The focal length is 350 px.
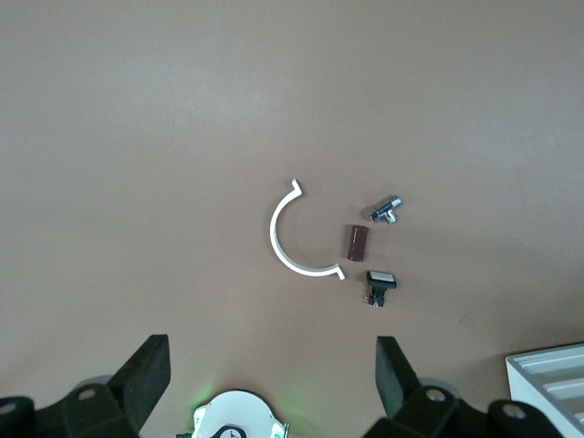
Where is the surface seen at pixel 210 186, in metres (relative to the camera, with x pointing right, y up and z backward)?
(-0.154, 0.066, -0.644)

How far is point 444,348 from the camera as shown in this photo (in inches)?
26.69

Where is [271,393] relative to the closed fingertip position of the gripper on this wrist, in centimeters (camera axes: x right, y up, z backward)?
(-3.8, -28.7, -55.5)

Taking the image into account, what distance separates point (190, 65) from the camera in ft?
1.986

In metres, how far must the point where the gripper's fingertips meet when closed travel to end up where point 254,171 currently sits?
0.499

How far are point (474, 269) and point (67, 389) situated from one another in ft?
2.834

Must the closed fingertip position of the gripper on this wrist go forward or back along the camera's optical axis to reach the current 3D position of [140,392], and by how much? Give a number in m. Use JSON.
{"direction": "back", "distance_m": 0.042}

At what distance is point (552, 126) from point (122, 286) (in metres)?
0.831

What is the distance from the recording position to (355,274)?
66.0 cm

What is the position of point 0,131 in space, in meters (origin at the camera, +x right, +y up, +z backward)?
(-0.543, 0.168, -0.647)

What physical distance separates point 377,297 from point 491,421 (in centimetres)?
56.4

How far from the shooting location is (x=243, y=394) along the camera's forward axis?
0.713 metres

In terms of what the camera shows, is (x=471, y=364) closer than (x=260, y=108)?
No

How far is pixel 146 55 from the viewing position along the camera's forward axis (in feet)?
1.989

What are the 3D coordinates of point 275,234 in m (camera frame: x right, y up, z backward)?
(-0.036, -0.020, -0.639)

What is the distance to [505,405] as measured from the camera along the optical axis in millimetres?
101

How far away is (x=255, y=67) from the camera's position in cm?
60.0

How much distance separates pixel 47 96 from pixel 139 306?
0.421 meters

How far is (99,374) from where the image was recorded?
2.408ft

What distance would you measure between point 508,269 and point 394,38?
1.492 feet

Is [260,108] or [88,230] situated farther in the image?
[88,230]

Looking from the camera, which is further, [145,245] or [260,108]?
[145,245]

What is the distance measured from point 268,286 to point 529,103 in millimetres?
553

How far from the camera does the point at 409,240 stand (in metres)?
0.642

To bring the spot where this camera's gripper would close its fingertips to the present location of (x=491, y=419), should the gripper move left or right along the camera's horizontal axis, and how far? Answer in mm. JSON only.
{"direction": "right", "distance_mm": 66}
